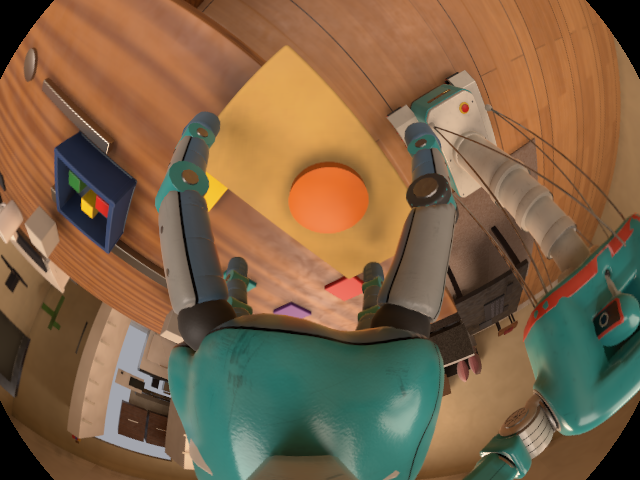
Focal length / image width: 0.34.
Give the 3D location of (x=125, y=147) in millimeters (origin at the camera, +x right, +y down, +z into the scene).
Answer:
(-207, -99, 148)

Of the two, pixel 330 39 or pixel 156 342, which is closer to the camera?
pixel 330 39

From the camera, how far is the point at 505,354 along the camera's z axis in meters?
2.362

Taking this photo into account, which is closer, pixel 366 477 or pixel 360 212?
pixel 366 477

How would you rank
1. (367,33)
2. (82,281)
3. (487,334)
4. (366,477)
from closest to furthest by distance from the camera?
1. (366,477)
2. (82,281)
3. (367,33)
4. (487,334)

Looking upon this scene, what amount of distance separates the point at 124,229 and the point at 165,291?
16.3cm

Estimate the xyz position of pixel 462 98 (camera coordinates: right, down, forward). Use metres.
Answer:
(0.509, -0.505, 0.534)

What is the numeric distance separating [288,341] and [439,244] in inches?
1.72

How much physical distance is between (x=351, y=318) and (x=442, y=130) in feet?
2.350

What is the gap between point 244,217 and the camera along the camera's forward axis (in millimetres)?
224

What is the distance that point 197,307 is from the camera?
4.2 centimetres

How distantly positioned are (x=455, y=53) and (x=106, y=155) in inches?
46.73

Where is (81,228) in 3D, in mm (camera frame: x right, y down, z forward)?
(-330, -16, 166)

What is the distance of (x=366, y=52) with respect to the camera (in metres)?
0.620

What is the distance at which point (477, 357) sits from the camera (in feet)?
7.065

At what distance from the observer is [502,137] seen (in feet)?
2.656

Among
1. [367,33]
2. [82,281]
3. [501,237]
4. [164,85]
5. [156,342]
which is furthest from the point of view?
[156,342]

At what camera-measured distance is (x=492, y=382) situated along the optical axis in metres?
2.249

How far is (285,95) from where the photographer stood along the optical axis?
0.305ft

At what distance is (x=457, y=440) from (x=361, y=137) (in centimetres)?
457.6

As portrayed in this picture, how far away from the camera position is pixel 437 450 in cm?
206.1

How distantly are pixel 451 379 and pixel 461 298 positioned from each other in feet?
10.069
